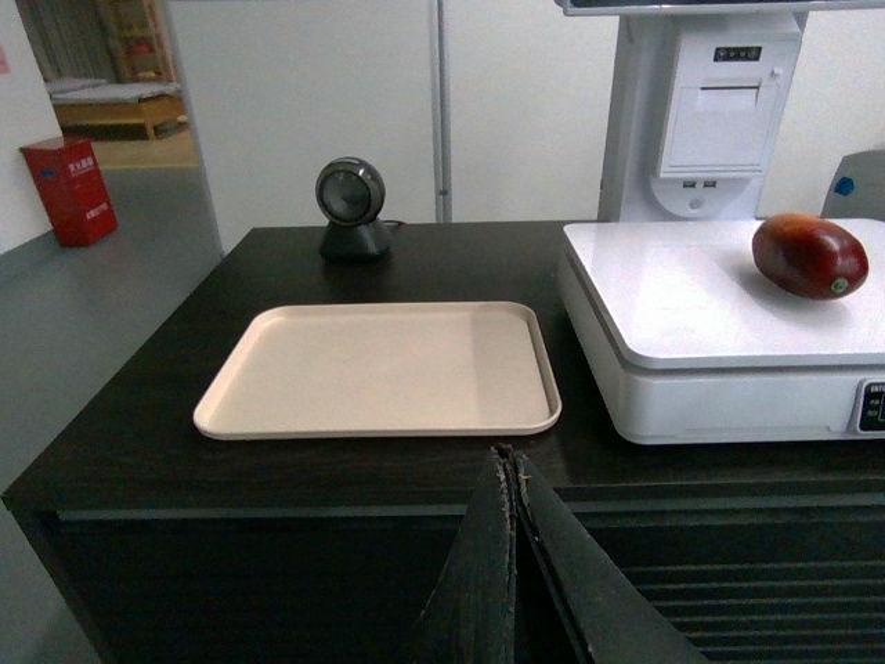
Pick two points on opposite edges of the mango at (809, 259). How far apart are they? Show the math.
True size ≈ 6.5 cm
Edge pixels: (801, 297), (819, 217)
Apparent size = √((819 - 801)² + (297 - 217)²) = 82 px
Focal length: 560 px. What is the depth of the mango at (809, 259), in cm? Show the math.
Depth = focal length × true size / apparent size = 560 × 6.5 / 82 = 44.4 cm
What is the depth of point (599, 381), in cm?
45.3
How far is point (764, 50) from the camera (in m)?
0.559
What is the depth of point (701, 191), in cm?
65.0
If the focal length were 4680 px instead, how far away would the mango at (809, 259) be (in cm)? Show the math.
Depth = focal length × true size / apparent size = 4680 × 6.5 / 82 = 371.0 cm
